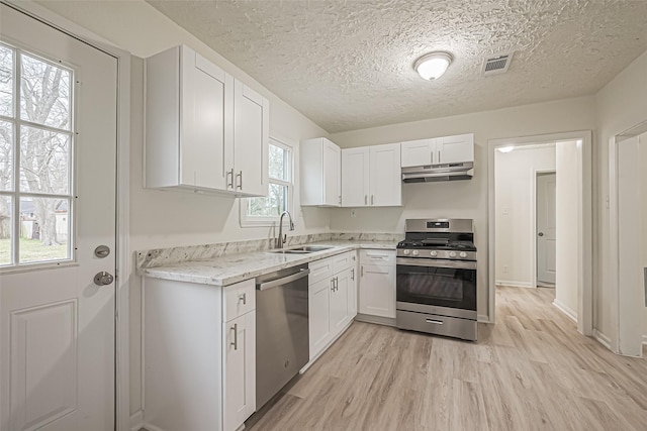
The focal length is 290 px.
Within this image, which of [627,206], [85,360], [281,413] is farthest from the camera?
[627,206]

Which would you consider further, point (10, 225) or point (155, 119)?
point (155, 119)

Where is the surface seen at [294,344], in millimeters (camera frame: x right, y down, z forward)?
(-210, 942, 2094)

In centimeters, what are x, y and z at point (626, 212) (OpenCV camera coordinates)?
(271, -3, 258)

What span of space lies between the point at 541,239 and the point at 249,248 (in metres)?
5.49

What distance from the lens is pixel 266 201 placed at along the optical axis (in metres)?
3.00

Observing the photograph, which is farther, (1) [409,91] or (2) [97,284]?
(1) [409,91]

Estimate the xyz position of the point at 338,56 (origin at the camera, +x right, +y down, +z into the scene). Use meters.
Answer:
(0.12, -1.27, 2.29)

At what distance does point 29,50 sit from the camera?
1294mm

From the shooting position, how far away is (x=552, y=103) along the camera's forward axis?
3.21m

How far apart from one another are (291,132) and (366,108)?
3.06ft

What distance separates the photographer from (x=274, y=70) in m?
2.52

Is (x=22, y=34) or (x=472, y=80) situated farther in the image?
(x=472, y=80)

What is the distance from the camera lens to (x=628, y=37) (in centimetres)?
206

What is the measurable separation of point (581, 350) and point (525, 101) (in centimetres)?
259

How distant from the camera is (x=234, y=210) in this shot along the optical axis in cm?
248

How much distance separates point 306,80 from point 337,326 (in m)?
2.41

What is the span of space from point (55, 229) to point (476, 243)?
3.79 m

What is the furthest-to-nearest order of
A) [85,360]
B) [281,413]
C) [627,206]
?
[627,206]
[281,413]
[85,360]

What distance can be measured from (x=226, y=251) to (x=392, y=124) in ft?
9.35

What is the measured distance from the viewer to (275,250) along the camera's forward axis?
2.85m

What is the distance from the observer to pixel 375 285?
3.40 m

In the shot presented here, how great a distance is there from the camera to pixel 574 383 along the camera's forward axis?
7.05ft
